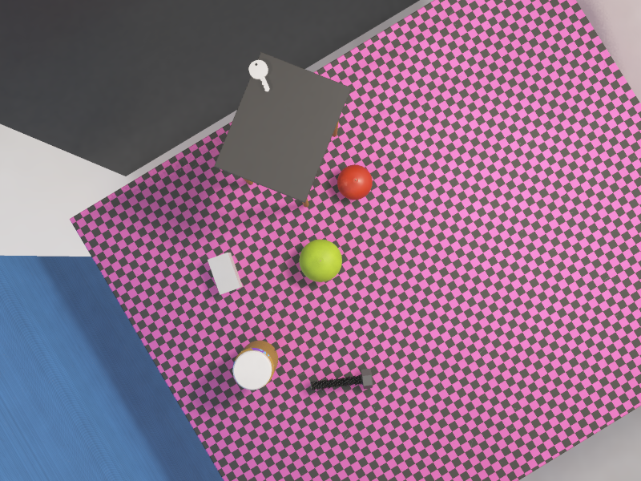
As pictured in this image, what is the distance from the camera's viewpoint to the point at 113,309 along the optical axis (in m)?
1.522

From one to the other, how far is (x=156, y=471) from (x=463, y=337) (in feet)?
2.240

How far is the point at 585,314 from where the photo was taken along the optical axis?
1.122 m

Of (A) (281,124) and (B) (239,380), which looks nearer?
(A) (281,124)

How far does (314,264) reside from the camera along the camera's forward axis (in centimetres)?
105.8

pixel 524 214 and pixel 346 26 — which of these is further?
pixel 346 26

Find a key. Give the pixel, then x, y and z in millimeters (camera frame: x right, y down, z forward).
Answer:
(260, 72), at (-87, -241, 865)

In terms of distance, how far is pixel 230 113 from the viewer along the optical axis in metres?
1.813

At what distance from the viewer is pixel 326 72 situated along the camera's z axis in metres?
1.139

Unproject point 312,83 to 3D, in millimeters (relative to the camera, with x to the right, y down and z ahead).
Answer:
(-12, -225, 867)

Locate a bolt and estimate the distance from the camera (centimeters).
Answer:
(345, 381), 109.9 centimeters

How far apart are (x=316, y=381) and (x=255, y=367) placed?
14.9 centimetres

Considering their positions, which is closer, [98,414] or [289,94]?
[289,94]

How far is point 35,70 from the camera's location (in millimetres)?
1010

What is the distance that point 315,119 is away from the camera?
2.839 feet

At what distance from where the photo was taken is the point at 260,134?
86.5 centimetres

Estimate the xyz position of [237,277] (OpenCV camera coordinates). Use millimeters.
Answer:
(-152, 68, 1103)

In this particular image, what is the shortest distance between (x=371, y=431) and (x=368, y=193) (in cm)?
44.0

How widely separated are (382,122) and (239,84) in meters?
0.627
